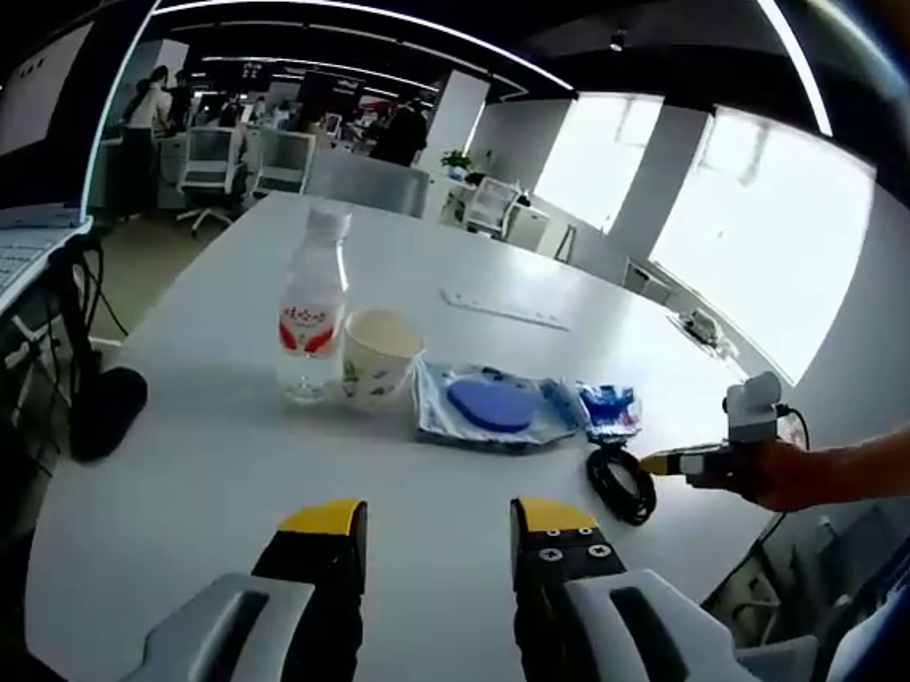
Question: From end to end, how long is the cup near (x=371, y=380)? Give it in inches. Digits only.
Answer: 3

Question: If I'm looking through this camera, how far away is the blue disc near (x=495, y=406)? Give it in inches. Digits only.
Answer: 14

Question: teleop here, will the cup near (x=371, y=380) fit between the pads at 3 inches open?
Answer: Yep.

